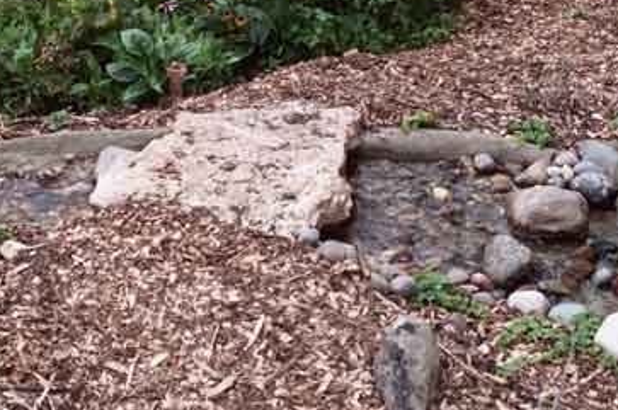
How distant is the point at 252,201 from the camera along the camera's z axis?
12.0ft

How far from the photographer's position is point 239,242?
3396mm

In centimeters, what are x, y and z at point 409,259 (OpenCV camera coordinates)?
(34, 18, 359)

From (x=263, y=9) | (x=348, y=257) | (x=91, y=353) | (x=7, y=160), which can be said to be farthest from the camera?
(x=263, y=9)

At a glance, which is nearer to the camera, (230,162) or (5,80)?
(230,162)

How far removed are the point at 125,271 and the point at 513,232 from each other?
4.79 feet

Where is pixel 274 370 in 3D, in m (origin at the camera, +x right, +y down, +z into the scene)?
(-0.09, 0.43, 2.81)

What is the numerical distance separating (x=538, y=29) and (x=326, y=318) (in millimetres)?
3166

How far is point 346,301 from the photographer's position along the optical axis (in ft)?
10.2

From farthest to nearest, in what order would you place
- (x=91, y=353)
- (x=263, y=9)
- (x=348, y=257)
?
1. (x=263, y=9)
2. (x=348, y=257)
3. (x=91, y=353)

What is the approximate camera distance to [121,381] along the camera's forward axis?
2.76 m

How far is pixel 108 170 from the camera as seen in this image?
3973 millimetres

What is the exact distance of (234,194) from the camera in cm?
368

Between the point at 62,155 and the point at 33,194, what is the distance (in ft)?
1.06

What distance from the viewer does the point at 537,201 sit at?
3.84m

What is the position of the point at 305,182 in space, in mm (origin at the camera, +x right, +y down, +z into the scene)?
(-13, -79, 3768)

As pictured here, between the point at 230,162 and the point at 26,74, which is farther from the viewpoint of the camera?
the point at 26,74

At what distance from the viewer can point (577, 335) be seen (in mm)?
3031

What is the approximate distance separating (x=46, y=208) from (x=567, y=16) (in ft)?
10.8

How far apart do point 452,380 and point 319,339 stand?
374mm

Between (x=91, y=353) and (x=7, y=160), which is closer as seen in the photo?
(x=91, y=353)

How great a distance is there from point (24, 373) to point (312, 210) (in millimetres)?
1215

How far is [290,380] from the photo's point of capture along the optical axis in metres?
2.77
